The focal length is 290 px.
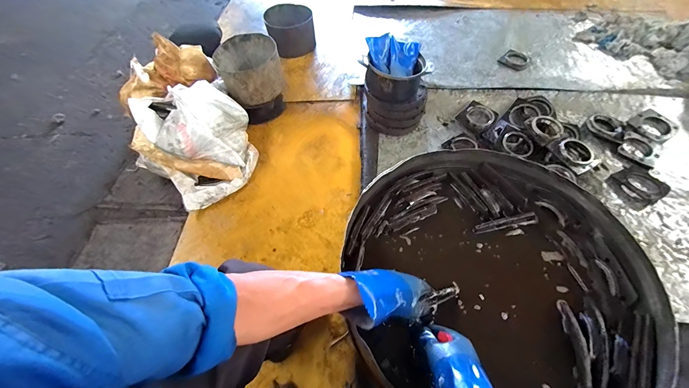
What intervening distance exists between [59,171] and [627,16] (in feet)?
9.839

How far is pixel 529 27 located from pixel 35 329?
2.331 metres

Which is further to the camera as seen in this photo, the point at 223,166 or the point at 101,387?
the point at 223,166

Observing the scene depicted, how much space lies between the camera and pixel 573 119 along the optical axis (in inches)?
51.08

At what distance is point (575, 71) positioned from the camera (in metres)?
1.551

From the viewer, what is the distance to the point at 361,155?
4.176 ft

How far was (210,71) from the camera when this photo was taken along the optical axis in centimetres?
135.0

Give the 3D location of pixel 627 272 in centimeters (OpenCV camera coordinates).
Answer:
(55.8, 15.5, 57.4)

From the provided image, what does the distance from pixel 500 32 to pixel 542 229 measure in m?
1.621

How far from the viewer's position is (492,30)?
179.8 cm

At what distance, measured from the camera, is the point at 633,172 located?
113.7 cm

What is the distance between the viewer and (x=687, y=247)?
0.977 metres

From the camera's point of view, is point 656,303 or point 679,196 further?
point 679,196

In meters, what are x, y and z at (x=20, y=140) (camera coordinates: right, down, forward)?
(-1.495, -0.246, 1.345)

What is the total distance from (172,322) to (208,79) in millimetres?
1316

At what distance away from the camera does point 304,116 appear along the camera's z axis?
4.760 feet

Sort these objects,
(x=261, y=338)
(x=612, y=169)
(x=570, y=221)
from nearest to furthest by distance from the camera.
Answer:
(x=261, y=338)
(x=570, y=221)
(x=612, y=169)

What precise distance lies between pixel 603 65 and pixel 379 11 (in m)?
1.318

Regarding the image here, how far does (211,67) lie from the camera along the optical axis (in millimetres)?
1354

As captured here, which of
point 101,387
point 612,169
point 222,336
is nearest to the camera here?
point 101,387

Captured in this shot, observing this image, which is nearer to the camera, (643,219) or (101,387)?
(101,387)

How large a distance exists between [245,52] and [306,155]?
0.567m

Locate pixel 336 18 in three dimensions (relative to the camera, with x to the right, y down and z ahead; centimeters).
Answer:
(-5.3, -117.3, 195.0)
